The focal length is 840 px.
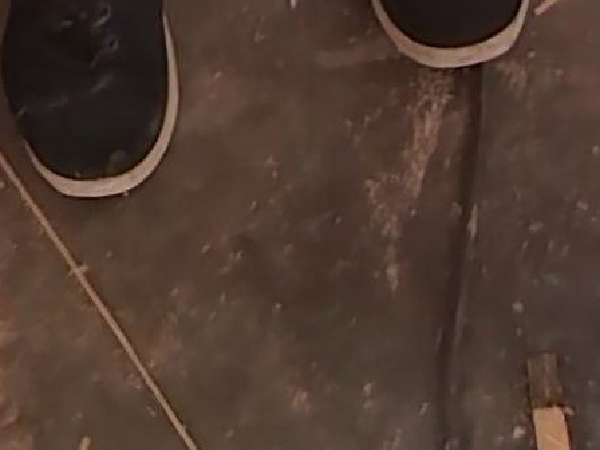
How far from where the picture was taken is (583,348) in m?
0.50

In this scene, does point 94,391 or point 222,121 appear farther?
point 222,121

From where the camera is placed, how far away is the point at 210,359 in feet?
1.63

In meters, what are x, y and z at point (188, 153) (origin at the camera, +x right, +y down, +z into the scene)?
(-0.072, -0.045, 0.540)

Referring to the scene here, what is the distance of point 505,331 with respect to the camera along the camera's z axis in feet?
1.65

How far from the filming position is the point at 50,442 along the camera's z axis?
0.47 metres

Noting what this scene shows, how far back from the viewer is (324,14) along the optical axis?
58.1 cm

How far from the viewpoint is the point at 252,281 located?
0.51m

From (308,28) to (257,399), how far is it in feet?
0.83

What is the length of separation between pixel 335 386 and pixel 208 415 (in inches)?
3.04

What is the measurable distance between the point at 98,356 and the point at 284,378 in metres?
0.11

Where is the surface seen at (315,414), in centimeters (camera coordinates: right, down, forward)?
(0.9, 11.2, 48.5)

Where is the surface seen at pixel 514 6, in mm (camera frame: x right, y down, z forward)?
(133, -135, 542)

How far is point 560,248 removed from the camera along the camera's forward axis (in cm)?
52.1

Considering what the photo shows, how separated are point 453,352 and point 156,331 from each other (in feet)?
0.58

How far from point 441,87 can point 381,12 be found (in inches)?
2.50

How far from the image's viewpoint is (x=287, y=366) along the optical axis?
494 millimetres

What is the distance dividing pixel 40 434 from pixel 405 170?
27.6 cm

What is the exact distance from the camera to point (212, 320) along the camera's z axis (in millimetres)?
505
